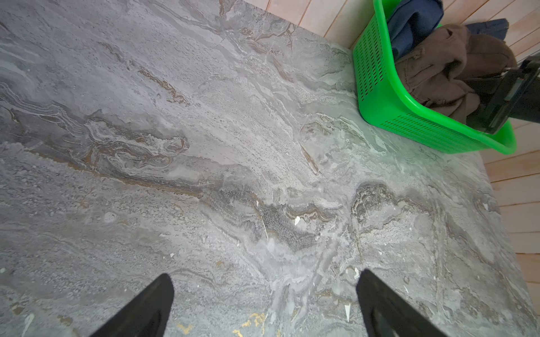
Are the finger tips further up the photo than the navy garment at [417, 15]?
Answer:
no
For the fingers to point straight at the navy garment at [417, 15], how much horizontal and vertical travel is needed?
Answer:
0.25 m right and 0.16 m up
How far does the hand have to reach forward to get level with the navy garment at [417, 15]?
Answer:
0.31 m
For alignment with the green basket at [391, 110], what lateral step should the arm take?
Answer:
0.22 m right
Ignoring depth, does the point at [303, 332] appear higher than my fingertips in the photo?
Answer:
no
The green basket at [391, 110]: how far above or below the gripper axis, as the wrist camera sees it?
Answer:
0.03 m up
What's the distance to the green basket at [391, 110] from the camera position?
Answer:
0.32 m
